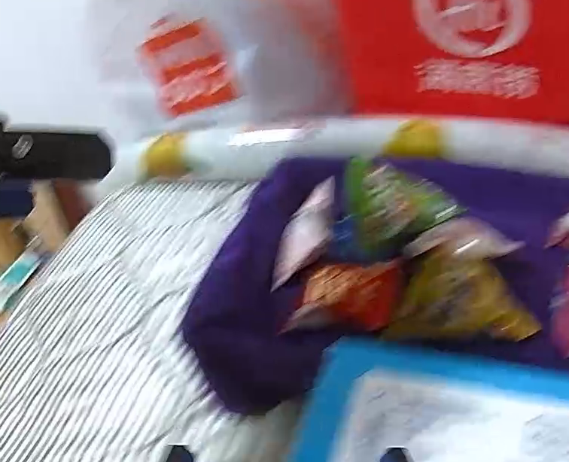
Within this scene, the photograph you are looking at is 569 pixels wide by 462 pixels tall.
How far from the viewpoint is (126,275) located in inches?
15.57

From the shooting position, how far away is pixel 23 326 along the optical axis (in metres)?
0.378

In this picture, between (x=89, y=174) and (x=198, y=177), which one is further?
(x=198, y=177)

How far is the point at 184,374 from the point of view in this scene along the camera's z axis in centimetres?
29.4

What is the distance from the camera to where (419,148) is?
1.188 feet

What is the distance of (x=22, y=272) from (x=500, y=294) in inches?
31.77

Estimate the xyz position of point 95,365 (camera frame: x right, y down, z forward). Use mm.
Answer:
(-144, 96, 318)

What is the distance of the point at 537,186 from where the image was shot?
0.327m

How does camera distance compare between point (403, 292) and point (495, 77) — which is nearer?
point (403, 292)

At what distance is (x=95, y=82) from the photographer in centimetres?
64.7

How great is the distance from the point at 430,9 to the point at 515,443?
0.323 m

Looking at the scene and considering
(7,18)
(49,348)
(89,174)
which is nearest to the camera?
(89,174)

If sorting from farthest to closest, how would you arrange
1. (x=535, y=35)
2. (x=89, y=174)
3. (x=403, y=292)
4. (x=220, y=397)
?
1. (x=535, y=35)
2. (x=403, y=292)
3. (x=220, y=397)
4. (x=89, y=174)

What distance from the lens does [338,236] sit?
32.8 centimetres

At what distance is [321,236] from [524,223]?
163 mm

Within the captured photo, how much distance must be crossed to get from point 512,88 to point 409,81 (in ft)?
0.296

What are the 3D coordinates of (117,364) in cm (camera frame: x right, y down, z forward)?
(-12.3, 9.3, 31.3)

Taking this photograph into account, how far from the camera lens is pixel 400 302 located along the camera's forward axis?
27.2 centimetres

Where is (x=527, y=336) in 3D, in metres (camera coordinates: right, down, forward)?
(0.146, 0.057, 0.247)

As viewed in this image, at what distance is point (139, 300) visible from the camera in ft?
1.198

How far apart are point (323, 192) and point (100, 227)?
0.850ft

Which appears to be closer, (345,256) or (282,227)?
(345,256)

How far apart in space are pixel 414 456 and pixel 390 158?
0.262 metres
